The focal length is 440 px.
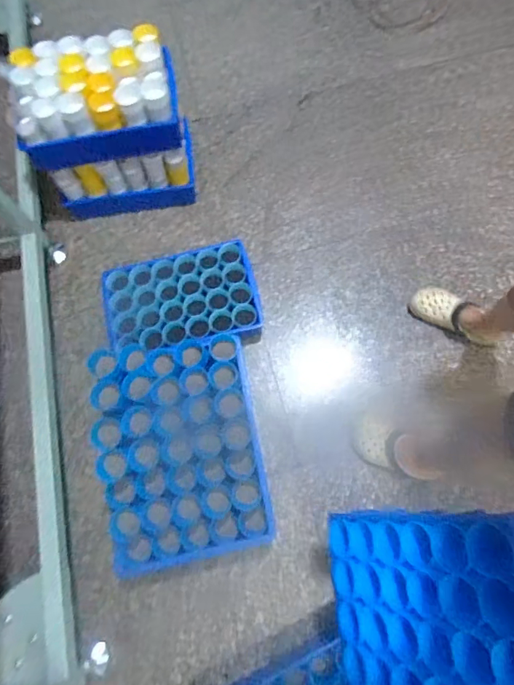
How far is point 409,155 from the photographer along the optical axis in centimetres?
136.8

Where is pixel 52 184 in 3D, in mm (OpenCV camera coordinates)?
(-622, -487, 1336)

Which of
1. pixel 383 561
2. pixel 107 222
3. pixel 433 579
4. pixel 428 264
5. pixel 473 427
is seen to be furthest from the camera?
pixel 107 222

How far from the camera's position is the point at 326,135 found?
4.633ft

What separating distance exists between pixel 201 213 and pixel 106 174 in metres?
0.305

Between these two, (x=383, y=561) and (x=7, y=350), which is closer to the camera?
(x=383, y=561)

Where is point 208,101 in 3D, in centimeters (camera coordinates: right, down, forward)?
(-17.6, -88.4, 153.8)

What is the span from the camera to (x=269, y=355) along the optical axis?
126.4cm

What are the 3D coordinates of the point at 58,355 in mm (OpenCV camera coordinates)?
(-574, 32, 1326)

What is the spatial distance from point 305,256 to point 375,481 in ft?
2.175

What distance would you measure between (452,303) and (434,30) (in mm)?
1112

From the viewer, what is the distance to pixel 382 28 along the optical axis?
1.524 m

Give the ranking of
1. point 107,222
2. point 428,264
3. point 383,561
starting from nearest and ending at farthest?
point 383,561 → point 428,264 → point 107,222

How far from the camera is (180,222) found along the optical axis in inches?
55.96

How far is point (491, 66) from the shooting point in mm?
1460

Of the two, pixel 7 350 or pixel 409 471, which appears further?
pixel 7 350

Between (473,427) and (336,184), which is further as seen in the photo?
(336,184)

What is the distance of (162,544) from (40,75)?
1203 millimetres

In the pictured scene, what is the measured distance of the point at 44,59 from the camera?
113.1 centimetres

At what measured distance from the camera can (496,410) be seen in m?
1.117

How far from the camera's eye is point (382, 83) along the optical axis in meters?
1.465

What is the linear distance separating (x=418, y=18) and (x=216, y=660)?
2.112 m

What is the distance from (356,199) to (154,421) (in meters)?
0.900
